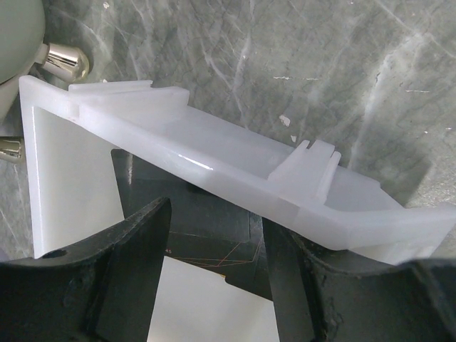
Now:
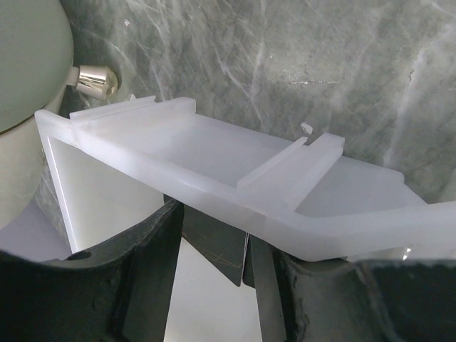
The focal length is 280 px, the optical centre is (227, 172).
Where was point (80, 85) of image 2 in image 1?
[47, 64]
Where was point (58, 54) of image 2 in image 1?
[29, 25]
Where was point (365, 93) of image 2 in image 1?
[339, 90]
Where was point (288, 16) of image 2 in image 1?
[274, 16]
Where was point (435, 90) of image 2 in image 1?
[396, 90]
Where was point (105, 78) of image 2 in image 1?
[76, 59]
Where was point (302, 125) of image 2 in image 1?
[281, 117]
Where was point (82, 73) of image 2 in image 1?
[51, 52]
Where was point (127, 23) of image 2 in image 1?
[106, 6]
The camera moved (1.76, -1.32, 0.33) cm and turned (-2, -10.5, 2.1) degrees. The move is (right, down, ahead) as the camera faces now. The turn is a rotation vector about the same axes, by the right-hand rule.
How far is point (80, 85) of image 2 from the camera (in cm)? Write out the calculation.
Match in image 1: (47, 64)
Lens distortion: small
With the camera's turn undone = (47, 64) rotated by (2, 10.5, -2.1) degrees = (107, 69)
Shift in x = 107 - 80 = 27 px
Pixels from centre = 107 - 227 = -120 px
Depth = (focal length * move right - pixels from centre * move ahead) / shift = (280 * 1.76 - (-120) * 0.33) / 27 = (492.8 - (-39.6)) / 27 = 532.4 / 27 = 19.7 cm
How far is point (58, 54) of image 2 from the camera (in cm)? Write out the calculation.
Match in image 1: (29, 25)
Lens distortion: small
With the camera's turn undone = (29, 25) rotated by (2, 10.5, -2.1) degrees = (90, 34)
Shift in x = 90 - 58 = 32 px
Pixels from centre = 90 - 227 = -137 px
Depth = (focal length * move right - pixels from centre * move ahead) / shift = (280 * 1.76 - (-137) * 0.33) / 32 = (492.8 - (-45.21)) / 32 = 538.01 / 32 = 16.8 cm
